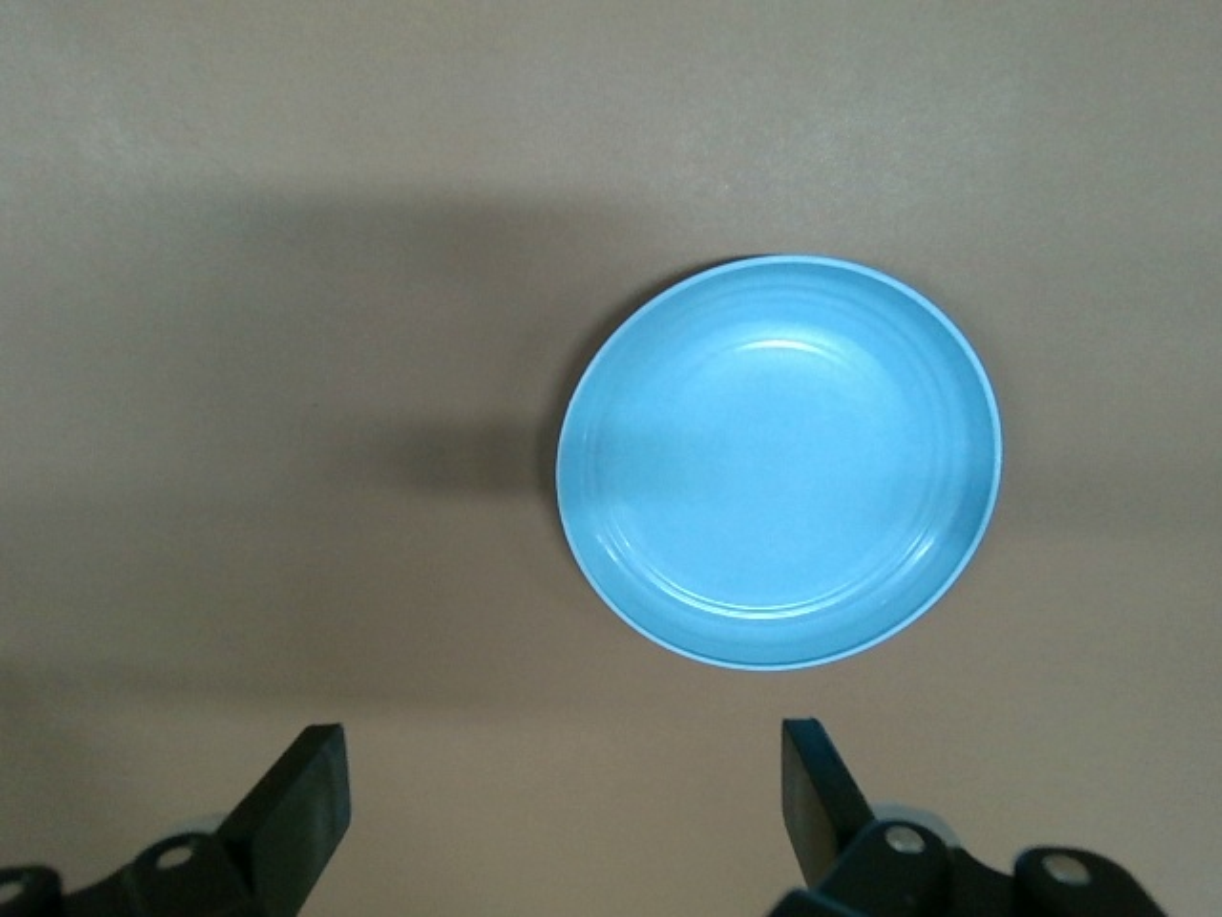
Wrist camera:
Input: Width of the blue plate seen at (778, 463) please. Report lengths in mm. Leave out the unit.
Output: 195
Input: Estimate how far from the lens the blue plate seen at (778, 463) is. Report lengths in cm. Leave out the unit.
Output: 34.8
